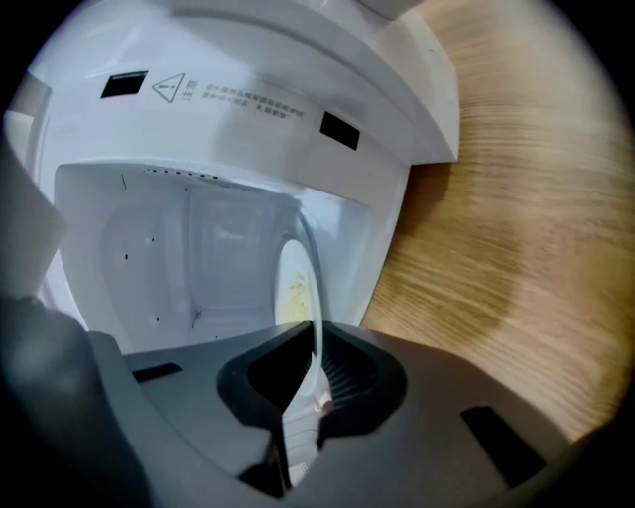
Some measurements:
the point at x=384, y=212 camera depth: 10 centimeters
far object the point at x=200, y=334 vs the point at x=432, y=193: The point at x=200, y=334
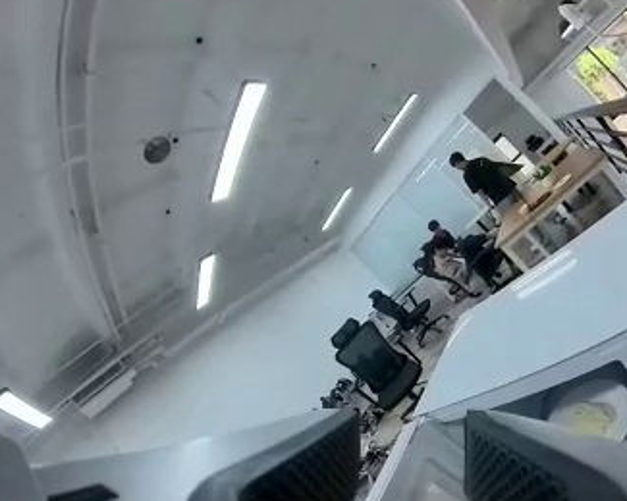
the plate at x=591, y=409 camera depth: 27 centimeters
far object the point at x=554, y=286 vs the point at x=249, y=330: The point at x=249, y=330
